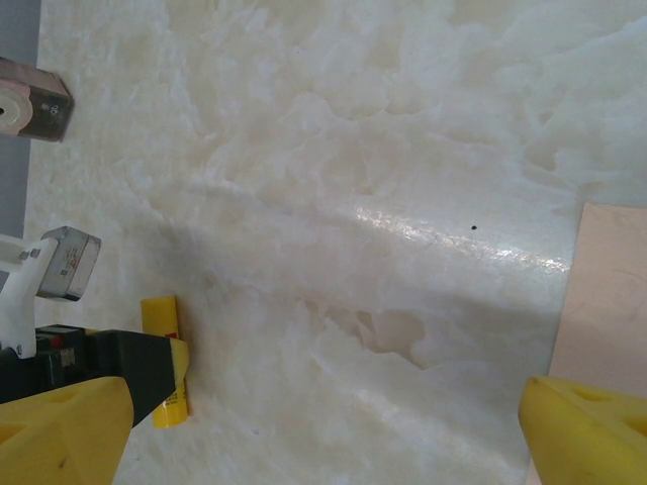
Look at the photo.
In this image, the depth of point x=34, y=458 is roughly 64 mm.
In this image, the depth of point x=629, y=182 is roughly 152 mm.
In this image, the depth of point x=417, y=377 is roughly 202 mm.
